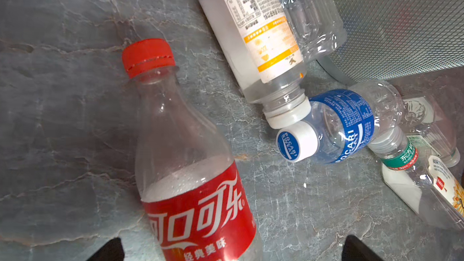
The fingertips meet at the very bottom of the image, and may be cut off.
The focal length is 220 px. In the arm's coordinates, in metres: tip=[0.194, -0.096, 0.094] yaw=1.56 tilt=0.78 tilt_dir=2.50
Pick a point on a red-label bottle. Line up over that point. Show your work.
Red-label bottle: pixel (192, 200)
Spot straight below the gripper: (201, 230)
Error right in the picture ≈ -0.004 m
Error up in the picture ≈ 0.015 m
Picture right, in the arm's axes = (cos(yaw), sin(yaw)) = (cos(1.56), sin(1.56)) = (0.011, 1.000)
Picture up, in the arm's axes = (-sin(yaw), cos(yaw)) = (-1.000, 0.011)
Move = error right × picture right + error up × picture up = -0.004 × (0.011, 1.000) + 0.015 × (-1.000, 0.011) = (-0.015, -0.004) m
Target = tip + move = (0.194, -0.096) + (-0.015, -0.004) = (0.179, -0.100) m
Length of the move = √((-0.015)² + (-0.004)²) = 0.016 m
Lined up already (within 0.02 m)? 0.016 < 0.02, so yes
